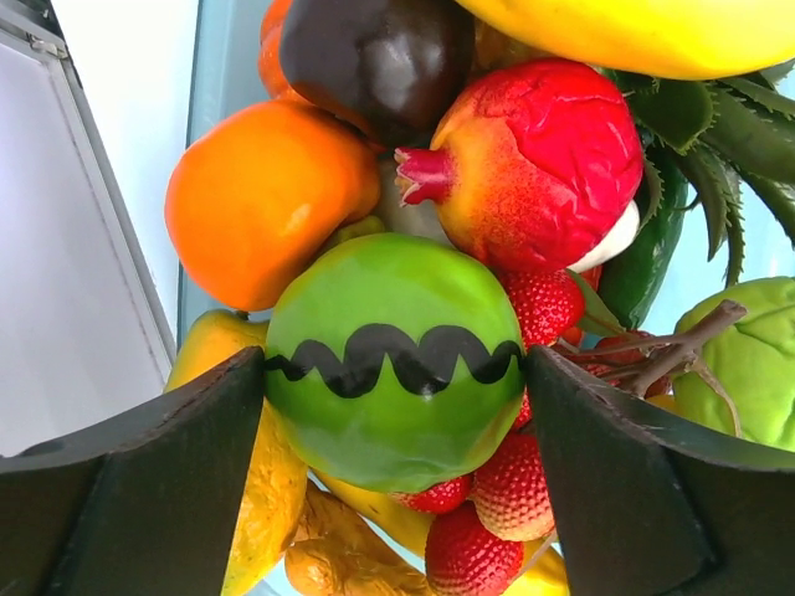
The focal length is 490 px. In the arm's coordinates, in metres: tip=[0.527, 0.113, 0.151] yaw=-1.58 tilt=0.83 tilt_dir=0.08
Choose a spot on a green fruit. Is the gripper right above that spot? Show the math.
Green fruit: at (393, 381)
Going straight down, the gripper lands at: (392, 352)
Error right in the picture ≈ 0.003 m
Error up in the picture ≈ -0.002 m
Picture right, in the arm's axes = (cos(yaw), sin(yaw)) = (cos(-1.58), sin(-1.58)) = (-0.009, -1.000)
Picture up, in the arm's axes = (-sin(yaw), cos(yaw)) = (1.000, -0.009)
Move = error right · picture right + error up · picture up = 0.003 · (-0.009, -1.000) + (-0.002) · (1.000, -0.009) = (-0.002, -0.003) m
Target = tip + move = (0.527, 0.113) + (-0.002, -0.003) = (0.525, 0.110) m
Distance to move = √((-0.002)² + (-0.003)²) = 0.004 m
Lined up (within 0.02 m)? 0.004 < 0.02, so yes
